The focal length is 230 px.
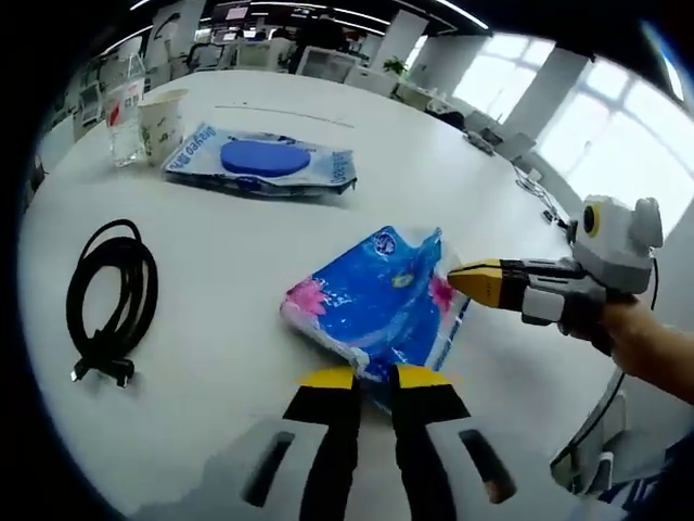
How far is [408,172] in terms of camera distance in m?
0.33

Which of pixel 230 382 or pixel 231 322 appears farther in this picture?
pixel 231 322

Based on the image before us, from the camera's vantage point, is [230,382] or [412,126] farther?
[412,126]

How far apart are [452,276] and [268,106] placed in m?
0.45

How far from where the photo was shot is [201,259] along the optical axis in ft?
0.44

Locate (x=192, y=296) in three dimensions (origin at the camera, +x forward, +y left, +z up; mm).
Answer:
(116, 117, -19)

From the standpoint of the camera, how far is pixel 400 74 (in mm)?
2419

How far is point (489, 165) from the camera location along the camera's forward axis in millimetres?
660

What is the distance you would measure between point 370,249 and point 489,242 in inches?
8.29

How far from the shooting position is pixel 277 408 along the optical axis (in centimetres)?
10.2

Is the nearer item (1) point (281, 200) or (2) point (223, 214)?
(2) point (223, 214)

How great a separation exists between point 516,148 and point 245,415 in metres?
2.13

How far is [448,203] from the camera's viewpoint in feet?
1.04

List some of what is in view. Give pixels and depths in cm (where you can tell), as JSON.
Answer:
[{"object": "round white desk", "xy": [217, 261], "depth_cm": 13.8}, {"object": "blue crinkly plastic tissue pack", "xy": [374, 309], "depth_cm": 13.5}, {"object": "coiled black cable", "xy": [103, 300]}]

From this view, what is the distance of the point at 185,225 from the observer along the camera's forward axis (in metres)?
0.14

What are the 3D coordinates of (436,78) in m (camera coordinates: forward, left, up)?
(3.565, -1.435, 4.107)

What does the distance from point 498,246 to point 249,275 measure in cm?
31.9

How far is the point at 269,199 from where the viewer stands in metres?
0.19
